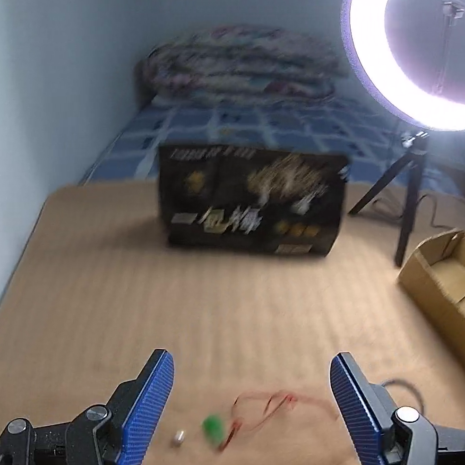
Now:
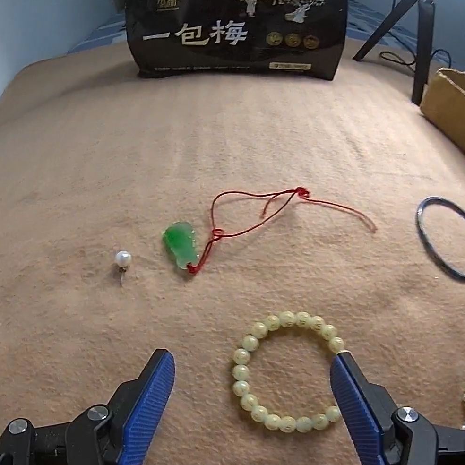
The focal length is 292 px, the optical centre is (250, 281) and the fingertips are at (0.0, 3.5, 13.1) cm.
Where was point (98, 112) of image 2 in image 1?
[137, 284]
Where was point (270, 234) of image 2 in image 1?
[270, 423]
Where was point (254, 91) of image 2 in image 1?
[264, 281]
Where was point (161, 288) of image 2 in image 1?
[204, 456]
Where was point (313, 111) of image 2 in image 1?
[308, 305]
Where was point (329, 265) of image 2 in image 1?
[305, 442]
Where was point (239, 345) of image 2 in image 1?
out of view
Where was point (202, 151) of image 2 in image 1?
[226, 353]
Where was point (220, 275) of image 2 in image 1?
[239, 450]
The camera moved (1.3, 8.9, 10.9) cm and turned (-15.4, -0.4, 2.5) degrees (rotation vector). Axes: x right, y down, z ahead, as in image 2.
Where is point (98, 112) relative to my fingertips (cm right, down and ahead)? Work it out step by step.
Match in image 1: (137, 284)
Lens distortion: too large to triangulate
Depth by eye ≈ 22.4 cm
Right of the camera ≈ -15.0 cm
Down from the camera ≈ -16.7 cm
Offset = (right, down, depth) − fingertips = (-15.0, -16.7, 22.4) − (0.0, 3.5, 13.1) = (-15.0, -20.2, 9.3) cm
Between the fingers? no
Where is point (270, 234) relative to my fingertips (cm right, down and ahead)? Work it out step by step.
Match in image 1: (270, 423)
Lens distortion: too large to triangulate
Depth by eye ≈ 16.6 cm
Right of the camera = (x − centre x) × depth / focal length = (270 − 250) × 16.6 / 292 = 1.1 cm
Down from the camera = (y − centre y) × depth / focal length = (234 − 281) × 16.6 / 292 = -2.7 cm
Offset = (right, down, depth) − fingertips = (1.1, -2.7, 16.6) − (0.0, 3.5, 13.1) = (1.1, -6.2, 3.5) cm
Between the fingers? no
